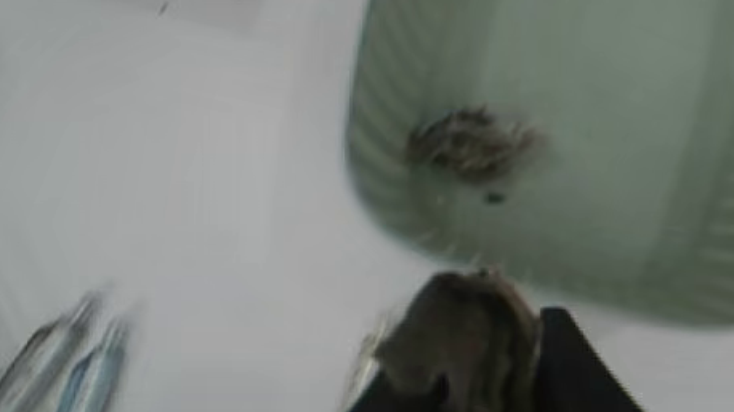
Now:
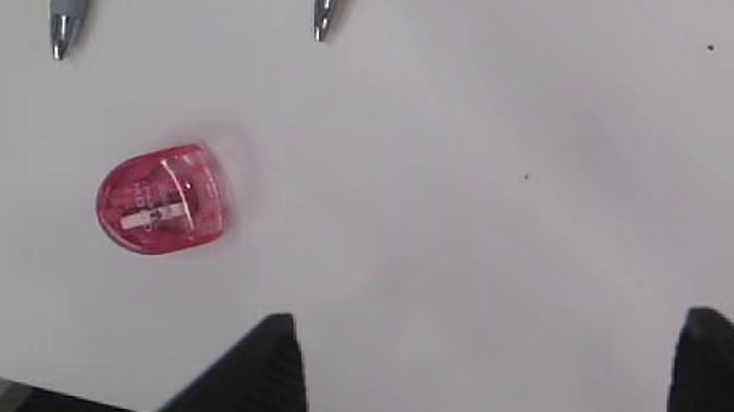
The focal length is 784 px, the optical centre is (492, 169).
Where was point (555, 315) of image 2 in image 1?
out of view
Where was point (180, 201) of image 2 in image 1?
out of view
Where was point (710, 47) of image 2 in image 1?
out of view
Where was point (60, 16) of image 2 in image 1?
out of view
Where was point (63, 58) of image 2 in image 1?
out of view
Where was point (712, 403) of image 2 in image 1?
on the gripper
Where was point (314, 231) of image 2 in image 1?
out of view
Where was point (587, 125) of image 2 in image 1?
out of view
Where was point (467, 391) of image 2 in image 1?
out of view
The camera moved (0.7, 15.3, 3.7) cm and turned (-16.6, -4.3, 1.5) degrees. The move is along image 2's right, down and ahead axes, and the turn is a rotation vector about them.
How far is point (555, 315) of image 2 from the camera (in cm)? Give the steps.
Match in image 1: out of view, so can't triangulate
Estimated depth ≈ 29.4 cm
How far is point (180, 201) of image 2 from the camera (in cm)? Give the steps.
Match in image 1: out of view, so can't triangulate
Estimated depth ≈ 28.2 cm
